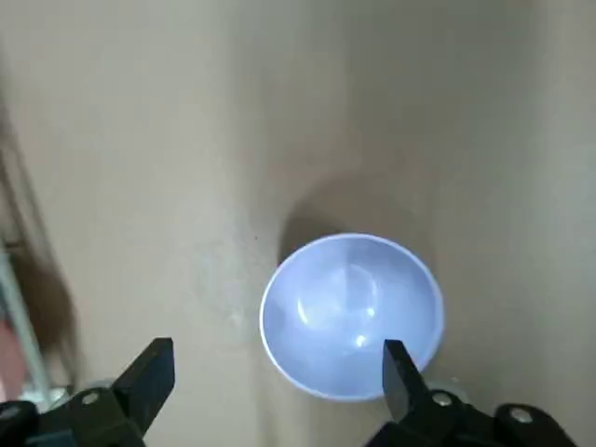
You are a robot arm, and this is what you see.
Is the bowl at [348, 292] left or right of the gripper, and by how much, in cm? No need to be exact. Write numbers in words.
Right: five centimetres.

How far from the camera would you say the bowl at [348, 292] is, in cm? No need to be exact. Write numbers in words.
Thirty centimetres.

